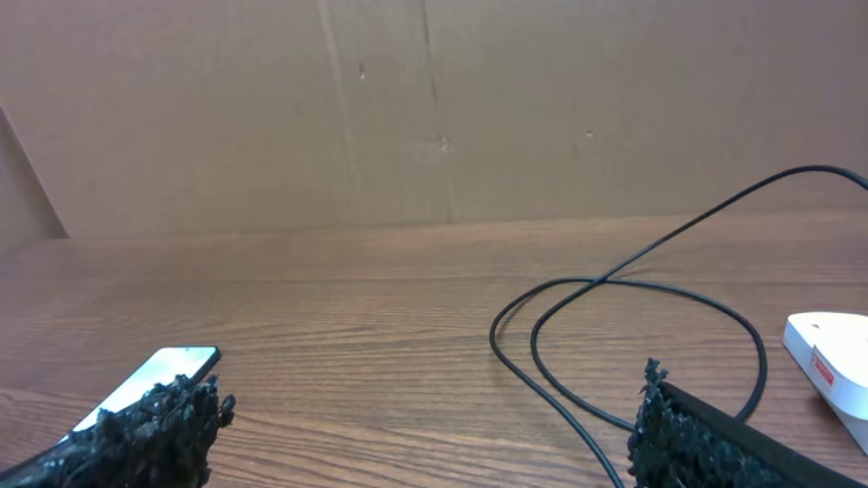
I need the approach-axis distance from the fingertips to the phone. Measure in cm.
~26.6 centimeters
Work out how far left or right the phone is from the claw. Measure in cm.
23.8 centimeters to the left
